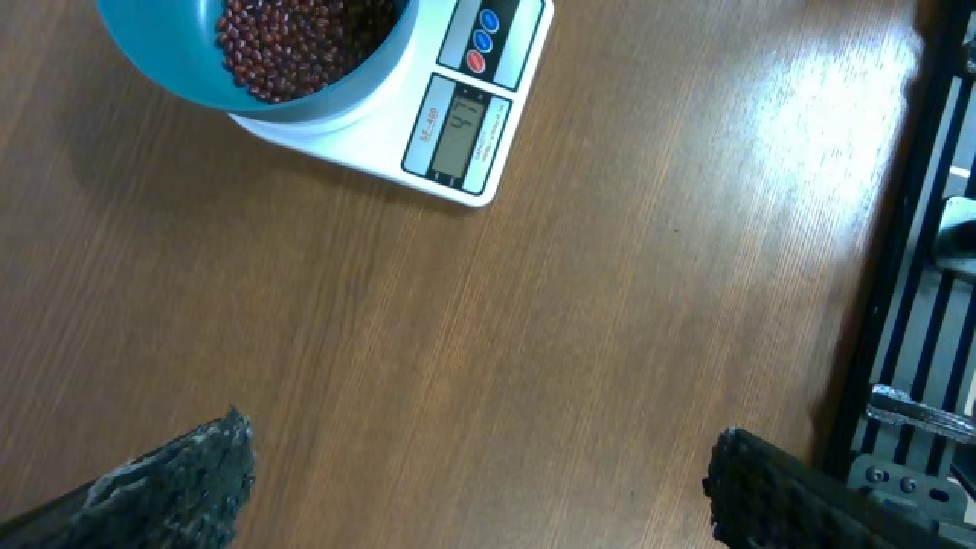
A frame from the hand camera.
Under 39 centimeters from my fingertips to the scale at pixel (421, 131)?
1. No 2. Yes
2.

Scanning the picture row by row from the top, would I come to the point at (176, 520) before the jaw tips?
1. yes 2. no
2.

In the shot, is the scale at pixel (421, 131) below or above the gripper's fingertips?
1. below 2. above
2.

